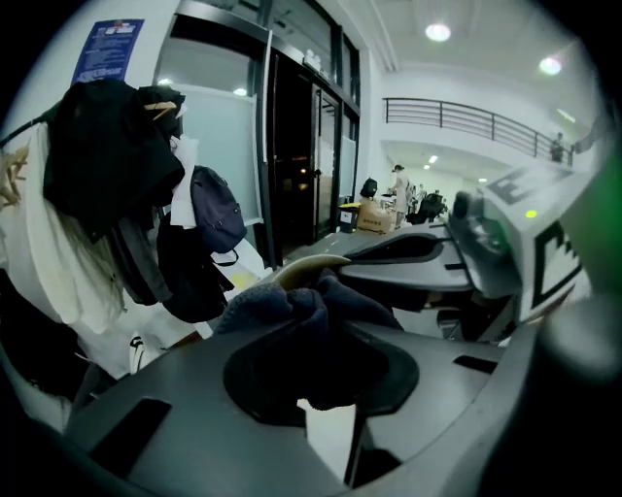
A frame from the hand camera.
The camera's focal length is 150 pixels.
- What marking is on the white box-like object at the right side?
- It has black, blocky square patterns like printed tracking markers.
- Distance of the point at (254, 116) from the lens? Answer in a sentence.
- It's about 1.06 metres away.
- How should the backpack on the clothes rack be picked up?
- By its top loop or a strap
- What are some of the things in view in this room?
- Hanging clothes, a backpack, a door, a cardboard box, a balcony railing, ceiling lights and a blue poster
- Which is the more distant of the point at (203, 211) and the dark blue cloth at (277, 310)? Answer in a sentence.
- The point at (203, 211) lies farther out.
